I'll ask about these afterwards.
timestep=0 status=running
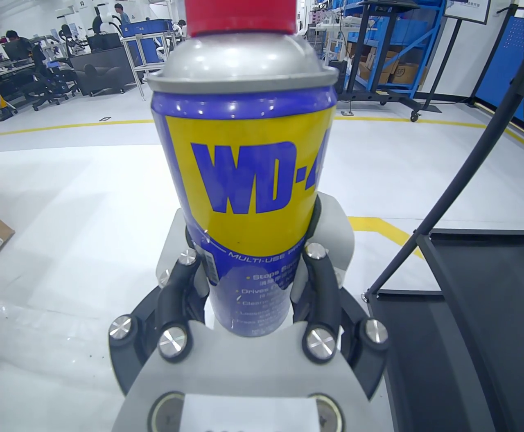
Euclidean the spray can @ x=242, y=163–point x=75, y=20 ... 17.8 feet
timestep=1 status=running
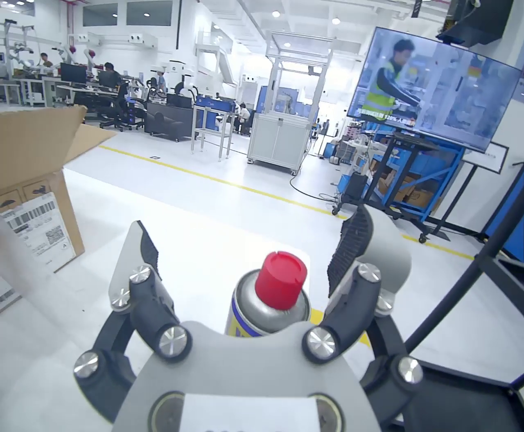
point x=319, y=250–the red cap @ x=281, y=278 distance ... 4.8 feet
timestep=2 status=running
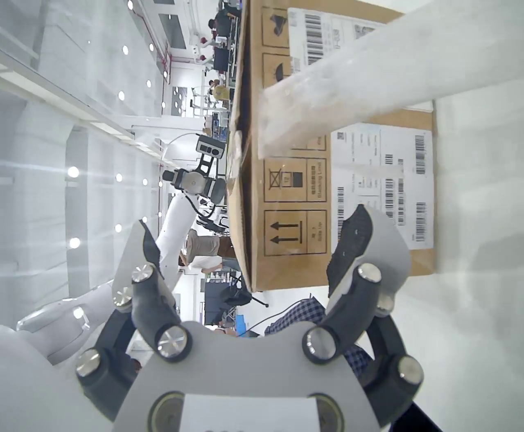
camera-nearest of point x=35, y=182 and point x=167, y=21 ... point x=35, y=182
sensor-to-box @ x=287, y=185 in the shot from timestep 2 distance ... 0.5 feet
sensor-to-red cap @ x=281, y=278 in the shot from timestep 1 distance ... 0.4 feet
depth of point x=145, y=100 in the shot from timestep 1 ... 13.0 feet
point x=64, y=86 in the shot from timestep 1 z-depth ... 10.8 feet
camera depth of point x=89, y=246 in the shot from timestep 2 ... 13.6 feet
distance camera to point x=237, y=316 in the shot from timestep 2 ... 14.6 feet
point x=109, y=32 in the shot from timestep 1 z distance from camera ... 15.7 feet
